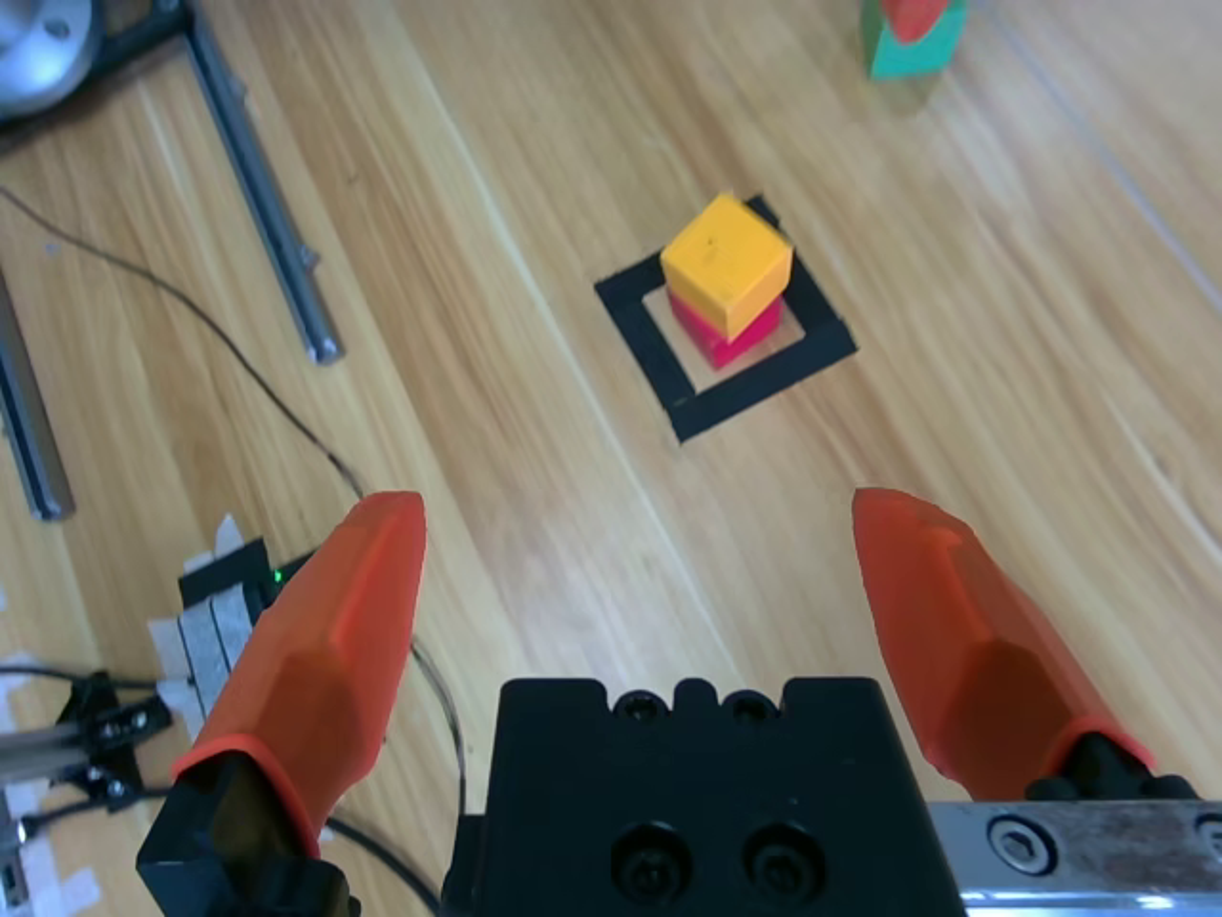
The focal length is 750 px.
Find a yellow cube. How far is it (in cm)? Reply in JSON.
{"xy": [728, 266], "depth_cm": 31.2}
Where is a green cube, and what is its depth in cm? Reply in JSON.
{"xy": [892, 58], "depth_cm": 38.9}
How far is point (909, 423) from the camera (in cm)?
36.7
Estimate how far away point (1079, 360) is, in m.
0.358
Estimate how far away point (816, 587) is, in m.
0.360
